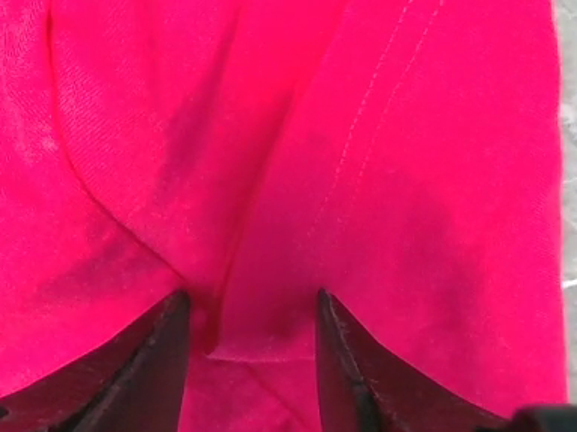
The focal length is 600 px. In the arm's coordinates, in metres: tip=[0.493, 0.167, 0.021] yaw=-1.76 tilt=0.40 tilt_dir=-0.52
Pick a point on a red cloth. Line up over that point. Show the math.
Red cloth: pixel (286, 92)
Where the gripper would land: (250, 304)
Offset right in the picture: about 0.009 m
Offset up in the picture: about 0.054 m
Picture right, in the arm's axes = (cos(yaw), sin(yaw)) = (cos(-1.76), sin(-1.76)) = (-0.188, -0.982)
Picture up, in the arm's axes = (-sin(yaw), cos(yaw)) = (0.982, -0.188)
Move = offset right * picture right + offset up * picture up = 0.009 * (-0.188, -0.982) + 0.054 * (0.982, -0.188) = (0.051, -0.019) m
New position = tip + move = (0.493, 0.167) + (0.051, -0.019) = (0.544, 0.148) m
Distance to move = sqrt(0.051^2 + (-0.019)^2) = 0.054 m
Lined up already (within 0.02 m)? 0.054 >= 0.02, so no
